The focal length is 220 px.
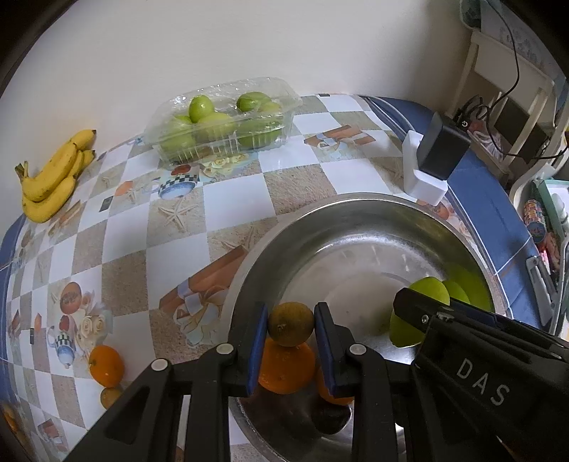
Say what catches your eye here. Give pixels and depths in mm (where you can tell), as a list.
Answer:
- orange (286, 368): 117 mm
- small brownish-green fruit (291, 324): 106 mm
- tabletop (231, 199): 212 mm
- steel bowl (356, 210): 177 mm
- bananas (53, 178)

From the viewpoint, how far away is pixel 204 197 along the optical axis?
0.213 meters

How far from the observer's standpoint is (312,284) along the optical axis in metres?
0.172

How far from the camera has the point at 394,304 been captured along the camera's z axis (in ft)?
0.409

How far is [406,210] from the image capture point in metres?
0.176

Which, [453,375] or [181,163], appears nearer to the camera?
[453,375]

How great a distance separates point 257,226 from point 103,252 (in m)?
0.183

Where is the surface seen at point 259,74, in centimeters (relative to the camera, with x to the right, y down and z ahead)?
(-4.9, -29.7, 28.0)

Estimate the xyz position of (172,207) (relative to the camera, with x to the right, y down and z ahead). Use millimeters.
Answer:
(-124, -46, 207)

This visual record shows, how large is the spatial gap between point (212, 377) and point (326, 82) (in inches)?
17.60

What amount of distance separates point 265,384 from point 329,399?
4.3cm

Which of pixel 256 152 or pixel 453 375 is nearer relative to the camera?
pixel 453 375

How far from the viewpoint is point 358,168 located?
0.238 meters

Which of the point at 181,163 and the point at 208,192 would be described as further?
the point at 181,163

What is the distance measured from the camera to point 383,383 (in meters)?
0.055

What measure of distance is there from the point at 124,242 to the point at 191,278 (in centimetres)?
10.1

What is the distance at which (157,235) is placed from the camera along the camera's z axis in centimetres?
19.1

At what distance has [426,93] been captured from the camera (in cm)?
34.7
